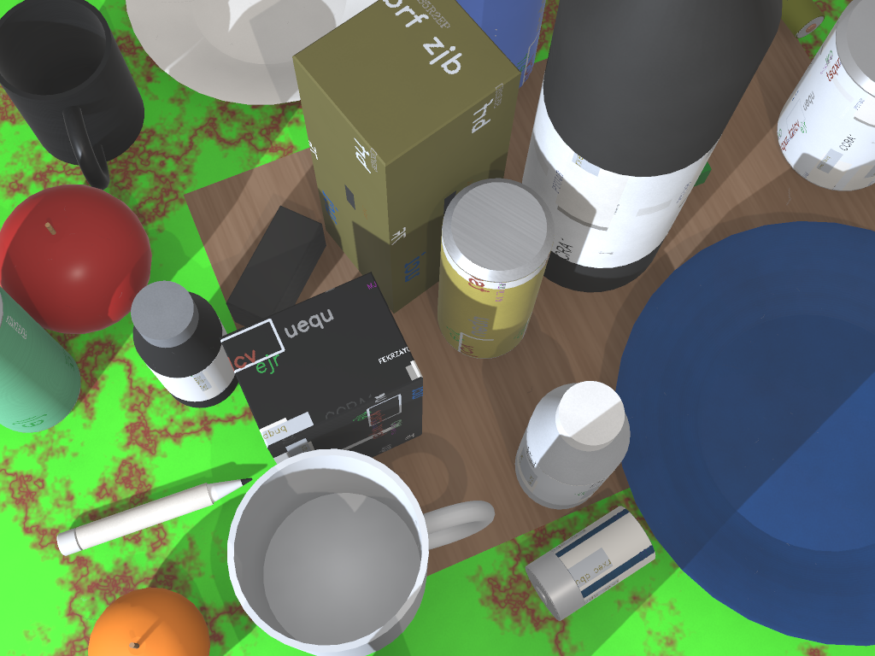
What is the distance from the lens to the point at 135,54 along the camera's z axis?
702 millimetres

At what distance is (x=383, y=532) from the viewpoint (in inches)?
23.97

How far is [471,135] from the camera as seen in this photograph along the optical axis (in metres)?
0.505

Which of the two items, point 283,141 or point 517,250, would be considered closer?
point 517,250

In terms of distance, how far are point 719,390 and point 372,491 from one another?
20.6 cm

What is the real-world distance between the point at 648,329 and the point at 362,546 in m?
0.198

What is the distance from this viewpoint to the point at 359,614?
23.43 inches

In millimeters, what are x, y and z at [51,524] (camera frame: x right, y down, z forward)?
(-210, 107, 611)

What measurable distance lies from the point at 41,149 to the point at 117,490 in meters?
0.217

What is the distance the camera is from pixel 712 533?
1.982 feet

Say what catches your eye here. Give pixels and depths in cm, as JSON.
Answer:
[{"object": "block", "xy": [278, 267], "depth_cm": 62.3}, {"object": "mug", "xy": [337, 551], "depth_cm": 60.5}]

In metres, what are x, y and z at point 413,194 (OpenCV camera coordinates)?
(-0.011, -0.062, 0.516)

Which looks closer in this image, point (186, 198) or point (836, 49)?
point (836, 49)

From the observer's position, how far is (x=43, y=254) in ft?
1.903

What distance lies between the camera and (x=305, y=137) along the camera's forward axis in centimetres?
68.6

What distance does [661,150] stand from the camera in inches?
19.16

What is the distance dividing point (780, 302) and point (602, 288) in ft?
0.339

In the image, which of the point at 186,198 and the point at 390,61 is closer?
the point at 390,61
